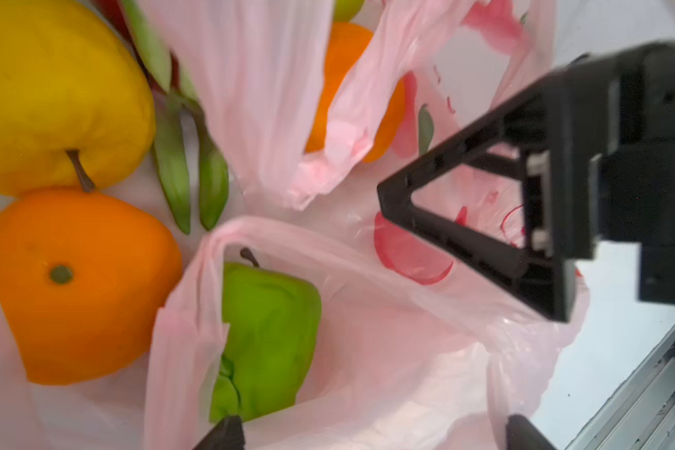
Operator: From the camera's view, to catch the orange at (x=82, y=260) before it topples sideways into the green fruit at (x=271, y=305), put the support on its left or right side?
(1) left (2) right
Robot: (2)
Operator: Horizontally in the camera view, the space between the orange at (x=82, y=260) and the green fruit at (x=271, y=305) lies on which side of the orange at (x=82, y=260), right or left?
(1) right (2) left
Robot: (1)
